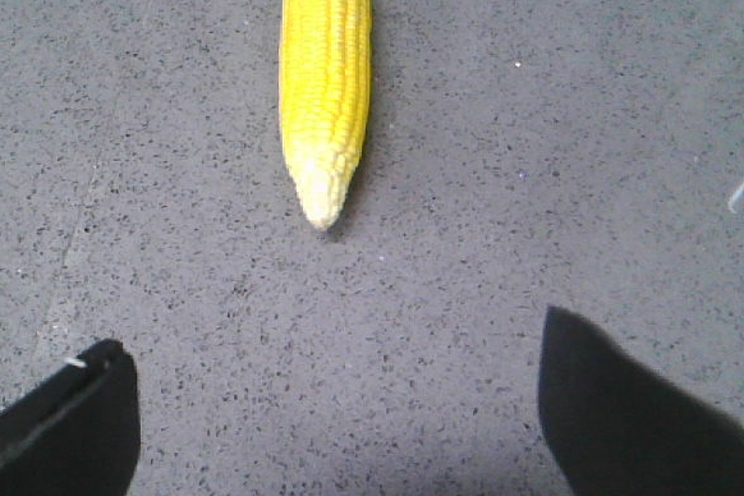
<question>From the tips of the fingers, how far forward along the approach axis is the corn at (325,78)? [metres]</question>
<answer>About 0.207 metres.</answer>
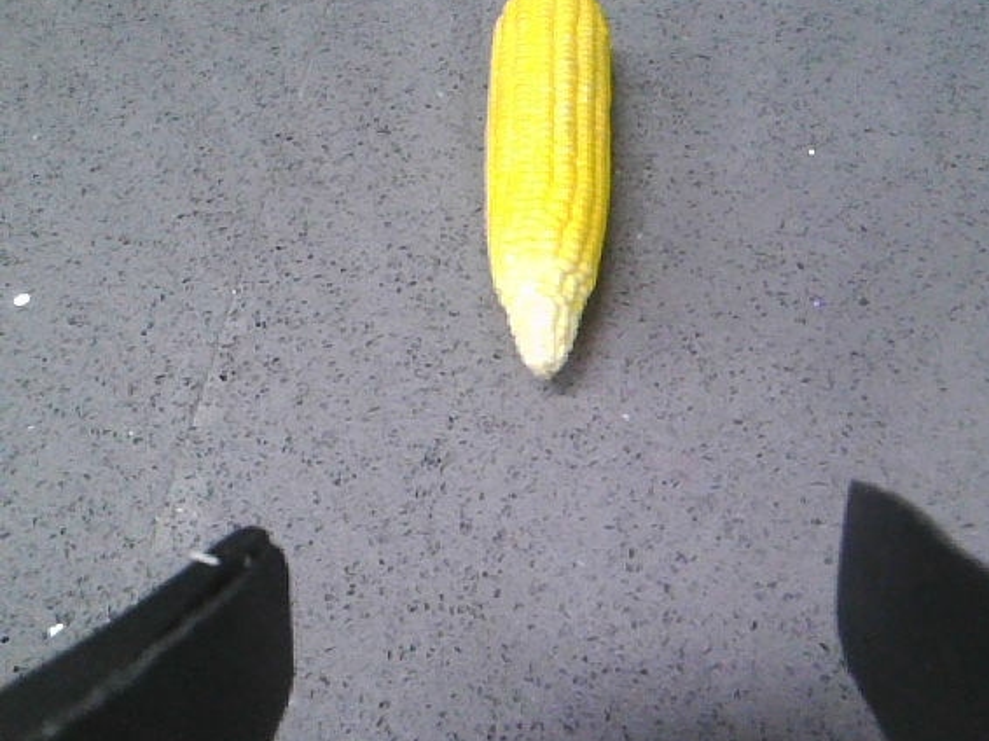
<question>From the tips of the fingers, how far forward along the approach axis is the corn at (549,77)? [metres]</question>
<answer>About 0.244 metres.</answer>
